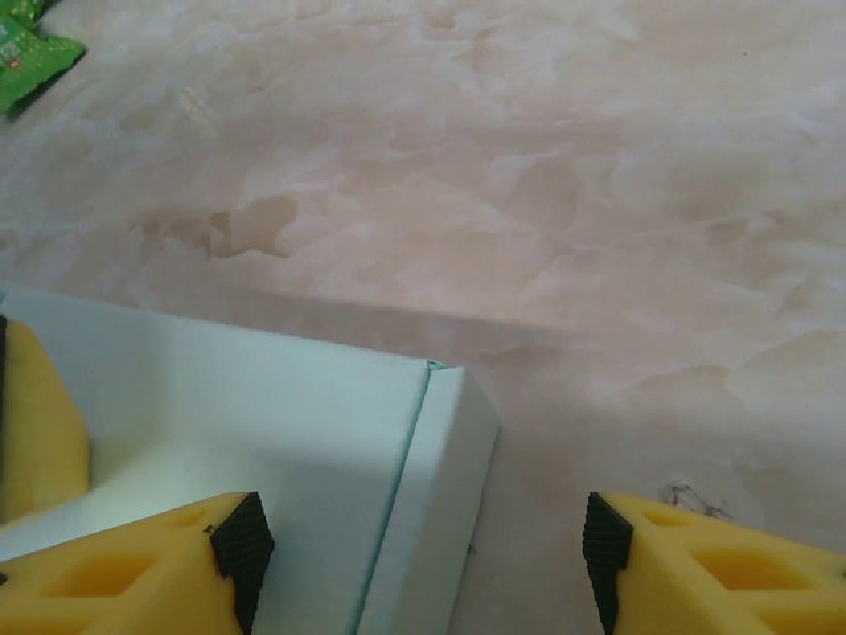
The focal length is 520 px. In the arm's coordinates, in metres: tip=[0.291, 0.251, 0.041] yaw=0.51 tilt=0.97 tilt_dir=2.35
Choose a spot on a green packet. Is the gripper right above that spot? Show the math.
Green packet: pixel (31, 60)
Where the gripper would land: (426, 519)
Error right in the picture: about -0.245 m
Error up in the picture: about 0.258 m
Picture right, in the arm's axes = (cos(yaw), sin(yaw)) = (cos(0.51), sin(0.51)) = (0.873, 0.488)
Picture up, in the arm's axes = (-sin(yaw), cos(yaw)) = (-0.488, 0.873)
Move = error right * picture right + error up * picture up = -0.245 * (0.873, 0.488) + 0.258 * (-0.488, 0.873) = (-0.340, 0.106) m
Goal = tip + move = (0.291, 0.251) + (-0.340, 0.106) = (-0.049, 0.357) m
Length of the move = sqrt((-0.340)^2 + 0.106^2) = 0.356 m
Lined up (within 0.02 m)? 0.356 >= 0.02, so no
